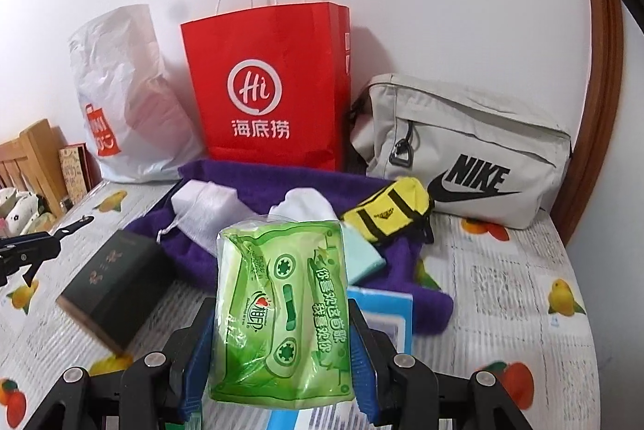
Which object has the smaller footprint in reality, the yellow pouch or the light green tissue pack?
The light green tissue pack.
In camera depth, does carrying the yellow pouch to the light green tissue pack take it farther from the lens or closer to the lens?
Closer.
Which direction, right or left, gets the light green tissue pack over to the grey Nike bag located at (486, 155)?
Right.
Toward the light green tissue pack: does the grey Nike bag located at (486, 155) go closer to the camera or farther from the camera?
Closer.
